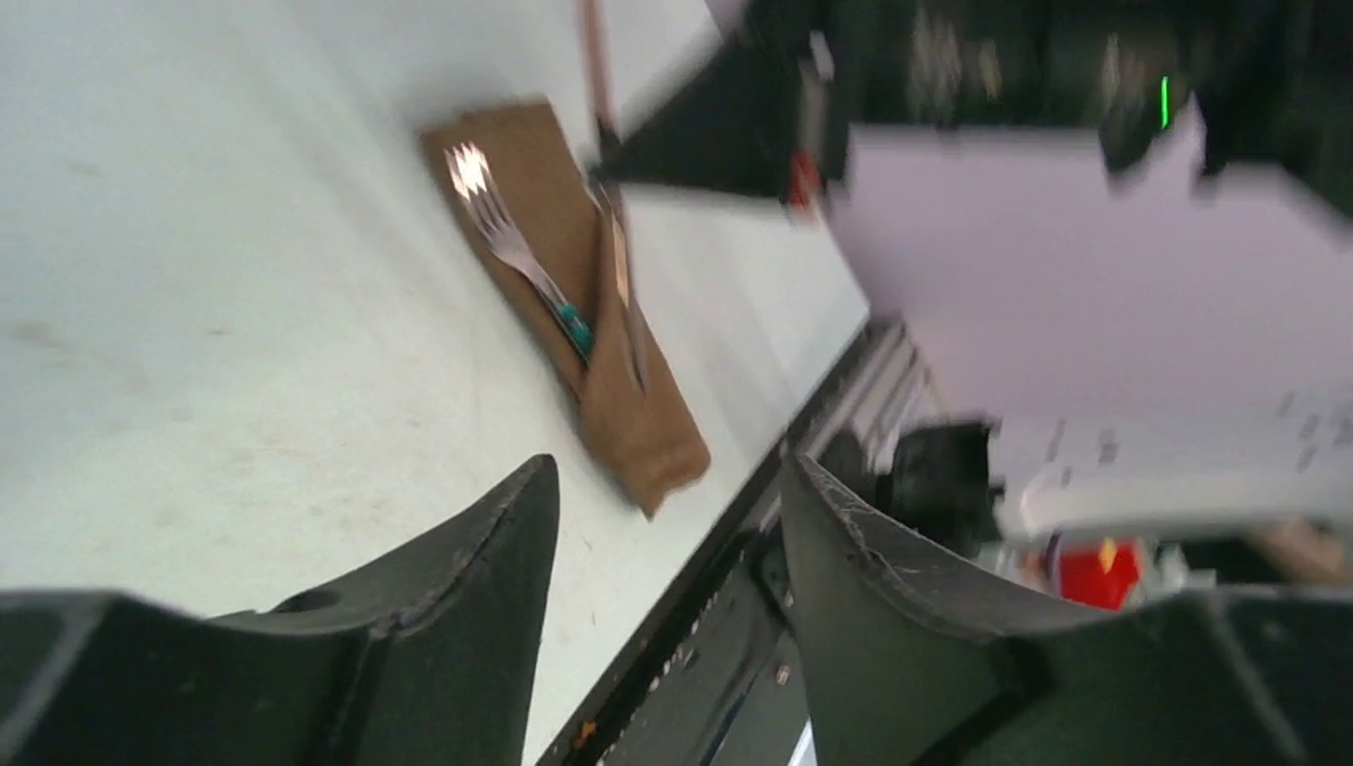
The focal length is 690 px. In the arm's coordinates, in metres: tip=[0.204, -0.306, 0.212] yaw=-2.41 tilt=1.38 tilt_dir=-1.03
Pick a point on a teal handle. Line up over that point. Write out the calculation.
Teal handle: at (570, 318)
Going straight down, the gripper lands at: (333, 576)
Error right in the picture ≈ 0.093 m
Error up in the picture ≈ 0.150 m
Picture right, in the arm's axes = (cos(yaw), sin(yaw)) = (cos(-2.41), sin(-2.41)) = (-0.744, -0.668)
Picture up, in the arm's axes = (-sin(yaw), cos(yaw)) = (0.668, -0.744)
Move = error right × picture right + error up × picture up = 0.093 × (-0.744, -0.668) + 0.150 × (0.668, -0.744) = (0.031, -0.174) m
New position = tip + move = (0.204, -0.306) + (0.031, -0.174) = (0.235, -0.480) m
Length of the move = √(0.031² + (-0.174)²) = 0.177 m
Lined up before moving (within 0.02 m)? 0.177 ≥ 0.02, so no
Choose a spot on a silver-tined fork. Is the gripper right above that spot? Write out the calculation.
Silver-tined fork: at (466, 160)
Going straight down, the gripper lands at: (333, 576)
Error right in the picture ≈ 0.021 m
Error up in the picture ≈ 0.226 m
Picture right, in the arm's axes = (cos(yaw), sin(yaw)) = (cos(-2.41), sin(-2.41)) = (-0.744, -0.668)
Picture up, in the arm's axes = (-sin(yaw), cos(yaw)) = (0.668, -0.744)
Move = error right × picture right + error up × picture up = 0.021 × (-0.744, -0.668) + 0.226 × (0.668, -0.744) = (0.135, -0.182) m
New position = tip + move = (0.204, -0.306) + (0.135, -0.182) = (0.339, -0.488) m
Length of the move = √(0.135² + (-0.182)²) = 0.227 m
Lined up (within 0.02 m)? 0.227 ≥ 0.02, so no
